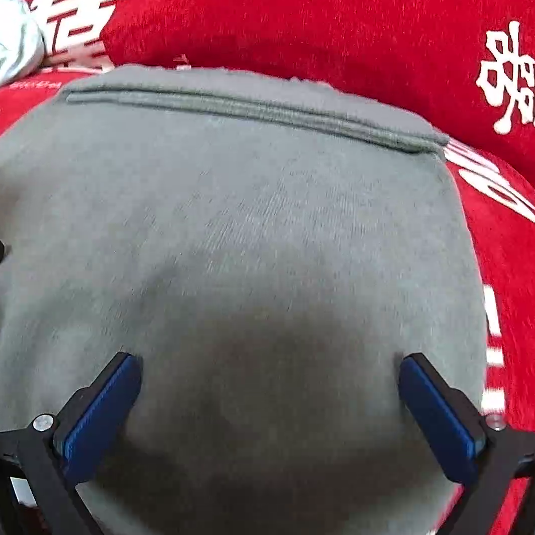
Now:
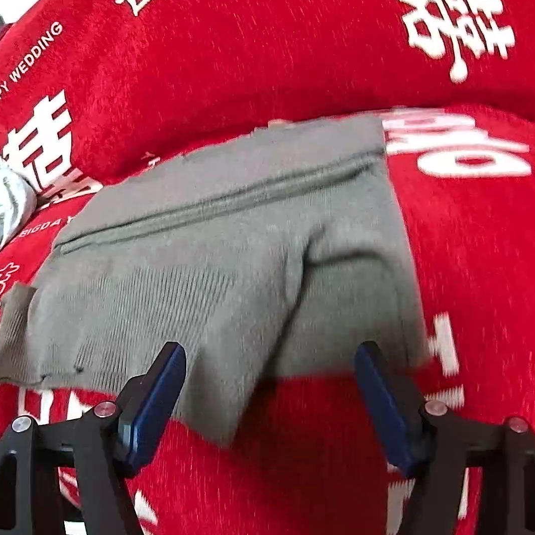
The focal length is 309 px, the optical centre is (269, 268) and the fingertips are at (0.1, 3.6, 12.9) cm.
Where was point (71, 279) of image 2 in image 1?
[71, 131]
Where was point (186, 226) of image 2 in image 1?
[238, 119]
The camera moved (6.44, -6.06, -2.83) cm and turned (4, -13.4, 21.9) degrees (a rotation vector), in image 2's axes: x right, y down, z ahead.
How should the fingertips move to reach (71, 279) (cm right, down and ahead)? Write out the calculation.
Match in image 1: (71, 131)
Lens distortion: too large to triangulate
Estimated depth ≈ 26.5 cm
Right of the camera ≈ -19.8 cm
Down from the camera ≈ 1.1 cm
Offset = (right, down, depth) − fingertips = (-19.8, 1.1, 26.5) − (0.1, 3.6, 12.9) = (-19.9, -2.5, 13.6) cm
Between the fingers? no
